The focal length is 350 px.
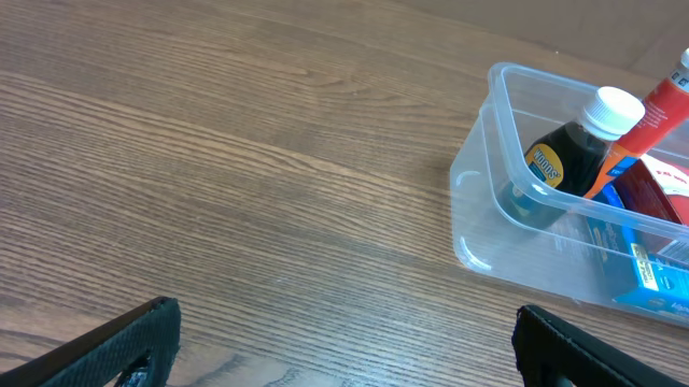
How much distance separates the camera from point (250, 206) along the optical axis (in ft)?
0.83

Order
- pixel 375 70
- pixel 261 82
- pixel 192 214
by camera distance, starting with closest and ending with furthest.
pixel 192 214
pixel 261 82
pixel 375 70

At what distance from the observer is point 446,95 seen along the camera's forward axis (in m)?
0.40

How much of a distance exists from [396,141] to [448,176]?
0.06 meters

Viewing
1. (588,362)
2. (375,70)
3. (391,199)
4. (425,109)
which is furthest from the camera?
(375,70)

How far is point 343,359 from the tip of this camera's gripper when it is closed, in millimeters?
122

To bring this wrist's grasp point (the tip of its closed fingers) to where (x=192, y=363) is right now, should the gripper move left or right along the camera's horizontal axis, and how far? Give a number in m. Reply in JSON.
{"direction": "left", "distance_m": 0.081}

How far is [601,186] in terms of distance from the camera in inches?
10.74

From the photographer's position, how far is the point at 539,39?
0.54 m

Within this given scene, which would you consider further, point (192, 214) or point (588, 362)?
point (192, 214)

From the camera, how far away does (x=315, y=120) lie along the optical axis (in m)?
0.32

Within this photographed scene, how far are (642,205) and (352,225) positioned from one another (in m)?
0.22

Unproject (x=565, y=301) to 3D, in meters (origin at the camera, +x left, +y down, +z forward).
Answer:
(-0.162, 0.079, 0.256)

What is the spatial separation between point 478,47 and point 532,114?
0.27 meters

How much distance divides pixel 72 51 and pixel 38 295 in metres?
0.24

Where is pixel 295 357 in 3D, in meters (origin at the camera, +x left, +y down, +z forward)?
(0.029, 0.092, 0.196)

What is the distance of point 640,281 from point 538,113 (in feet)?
0.45

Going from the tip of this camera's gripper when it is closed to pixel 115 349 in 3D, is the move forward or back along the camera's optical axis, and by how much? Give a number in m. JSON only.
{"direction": "back", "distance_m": 0.025}

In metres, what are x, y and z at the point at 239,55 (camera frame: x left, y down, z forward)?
(0.112, -0.146, 0.365)

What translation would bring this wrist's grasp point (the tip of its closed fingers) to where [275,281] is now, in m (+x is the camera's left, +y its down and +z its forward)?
(0.044, 0.021, 0.126)

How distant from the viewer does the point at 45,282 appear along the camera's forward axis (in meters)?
0.19

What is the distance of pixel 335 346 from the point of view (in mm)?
204

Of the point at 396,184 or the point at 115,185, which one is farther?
the point at 396,184

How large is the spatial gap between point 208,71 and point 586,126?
32.0cm

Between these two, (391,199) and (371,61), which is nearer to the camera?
(391,199)

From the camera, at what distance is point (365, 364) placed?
0.659 feet

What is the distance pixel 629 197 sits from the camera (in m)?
0.27
